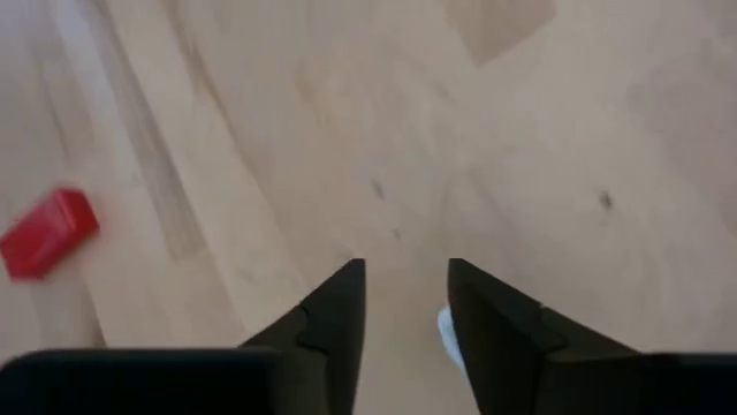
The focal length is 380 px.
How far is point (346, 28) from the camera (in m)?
0.22
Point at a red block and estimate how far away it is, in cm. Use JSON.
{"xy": [46, 234], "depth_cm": 23.7}
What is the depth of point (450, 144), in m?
0.20
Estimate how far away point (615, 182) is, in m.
0.17
